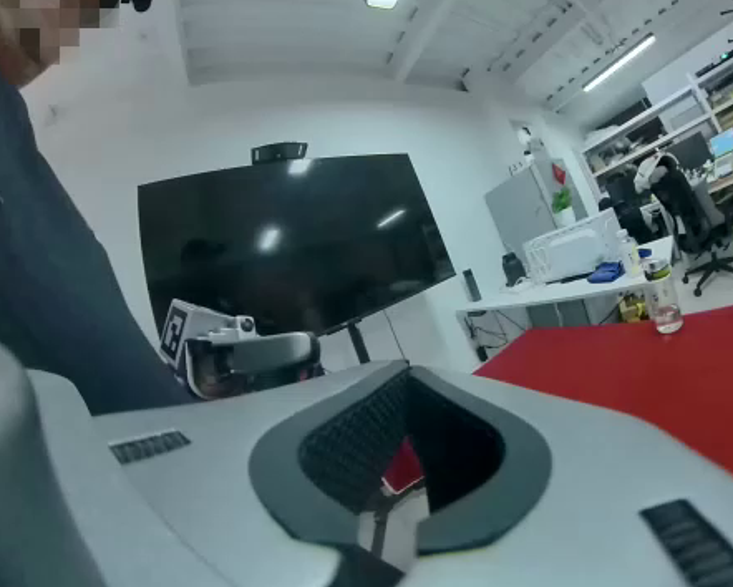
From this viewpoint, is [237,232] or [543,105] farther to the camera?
[543,105]

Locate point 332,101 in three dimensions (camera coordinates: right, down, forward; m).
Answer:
(-0.308, -1.373, 1.518)

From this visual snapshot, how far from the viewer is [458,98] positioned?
1.908 m

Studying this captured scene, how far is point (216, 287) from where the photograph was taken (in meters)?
0.851

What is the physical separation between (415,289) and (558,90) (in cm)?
422.4

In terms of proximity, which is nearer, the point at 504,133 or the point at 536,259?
the point at 536,259

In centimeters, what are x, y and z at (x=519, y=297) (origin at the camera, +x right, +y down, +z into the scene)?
(82.2, 5.0, 120.9)

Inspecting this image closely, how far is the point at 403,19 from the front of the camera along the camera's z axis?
121.2 centimetres

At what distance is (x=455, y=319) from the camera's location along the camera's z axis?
165.5 cm

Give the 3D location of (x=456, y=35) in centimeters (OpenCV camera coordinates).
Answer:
(71.4, -228.4, 140.1)

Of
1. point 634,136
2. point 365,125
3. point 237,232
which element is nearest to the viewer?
point 237,232

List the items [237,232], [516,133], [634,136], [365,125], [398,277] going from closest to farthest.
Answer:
[237,232]
[398,277]
[365,125]
[516,133]
[634,136]

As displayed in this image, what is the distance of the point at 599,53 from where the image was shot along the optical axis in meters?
1.435

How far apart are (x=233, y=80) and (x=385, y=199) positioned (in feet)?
5.354

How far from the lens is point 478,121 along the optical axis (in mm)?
1938

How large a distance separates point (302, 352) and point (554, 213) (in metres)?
1.407

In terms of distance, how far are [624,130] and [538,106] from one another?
53.69 inches

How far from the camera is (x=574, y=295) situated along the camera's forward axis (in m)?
0.816

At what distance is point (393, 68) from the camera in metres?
1.651

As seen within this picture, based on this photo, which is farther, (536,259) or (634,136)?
(634,136)

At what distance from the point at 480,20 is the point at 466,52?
387 mm

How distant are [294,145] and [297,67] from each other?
1241 mm

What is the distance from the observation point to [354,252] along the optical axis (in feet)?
3.428
